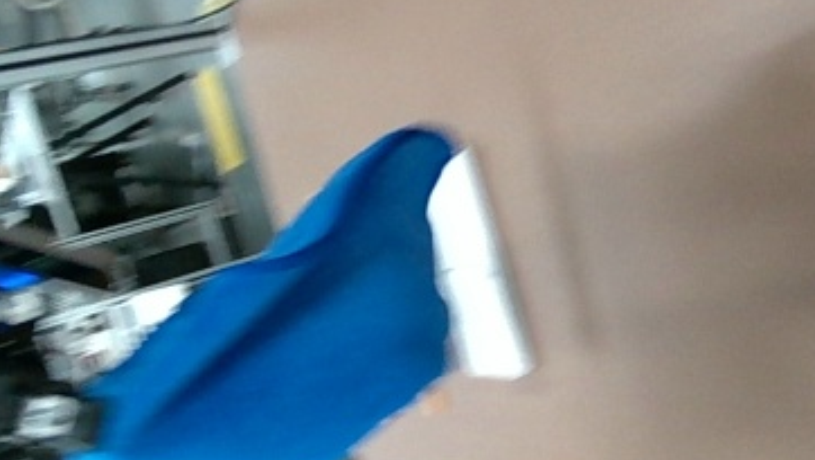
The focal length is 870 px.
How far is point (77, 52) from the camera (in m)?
1.173
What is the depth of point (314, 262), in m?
0.433
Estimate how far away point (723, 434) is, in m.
0.661
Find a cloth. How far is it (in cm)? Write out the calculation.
Location: (300, 346)
Edge pixels: (228, 269), (365, 433)
Apparent size = √((365 − 228)² + (433 − 269)²) = 214 px
Real size ≈ 10.8 cm
Depth = focal length × real size / apparent size = 870 × 10.8 / 214 = 43.9 cm
